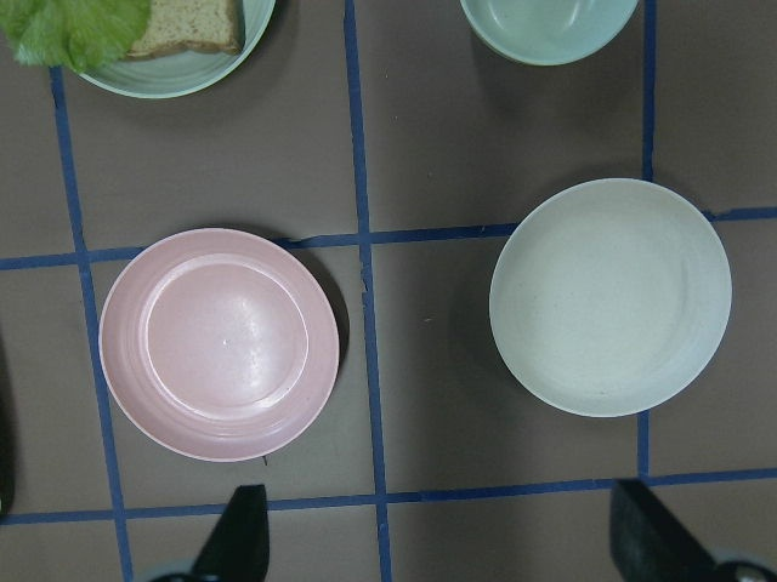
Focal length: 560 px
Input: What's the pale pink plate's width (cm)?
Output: Close to 20.5 cm.
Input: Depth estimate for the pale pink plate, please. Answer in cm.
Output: About 50.1 cm from the camera.
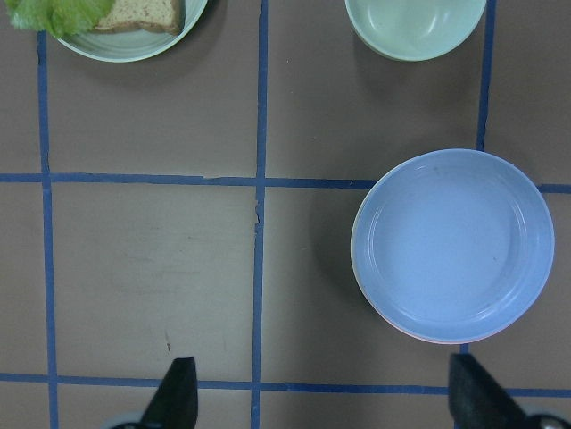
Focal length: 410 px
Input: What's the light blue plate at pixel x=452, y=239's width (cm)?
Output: Close to 20.7 cm.
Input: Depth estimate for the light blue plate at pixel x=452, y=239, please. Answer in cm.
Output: About 46.2 cm from the camera.
